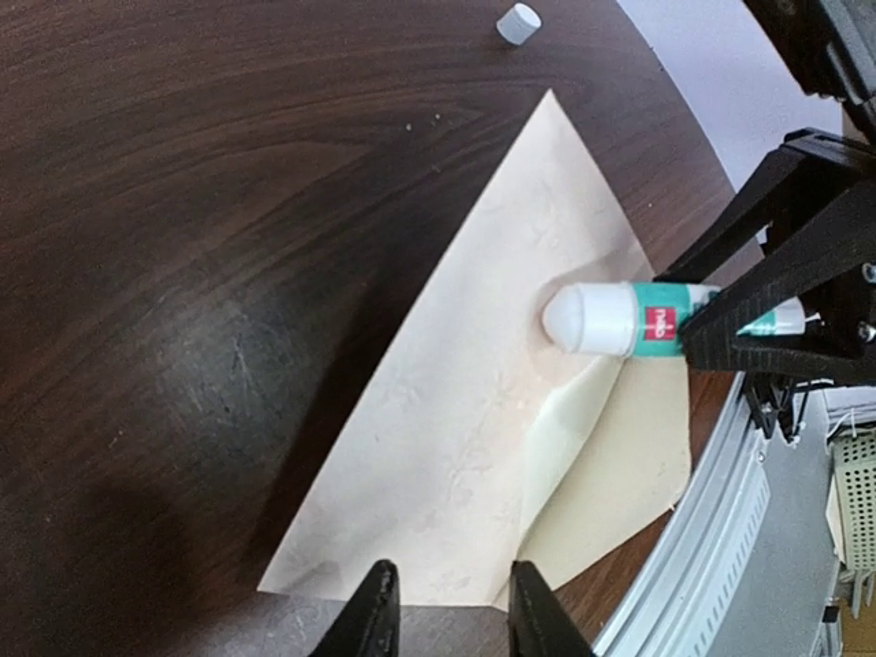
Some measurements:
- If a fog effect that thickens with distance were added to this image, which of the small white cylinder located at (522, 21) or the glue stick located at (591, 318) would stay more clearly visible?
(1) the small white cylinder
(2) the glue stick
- 2
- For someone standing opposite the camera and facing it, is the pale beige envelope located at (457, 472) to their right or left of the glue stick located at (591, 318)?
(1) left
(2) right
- 2
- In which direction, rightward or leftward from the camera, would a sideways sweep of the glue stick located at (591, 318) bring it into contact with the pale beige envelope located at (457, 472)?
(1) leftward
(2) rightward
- 1
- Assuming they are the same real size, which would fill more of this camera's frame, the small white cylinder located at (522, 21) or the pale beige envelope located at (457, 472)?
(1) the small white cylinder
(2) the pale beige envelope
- 2
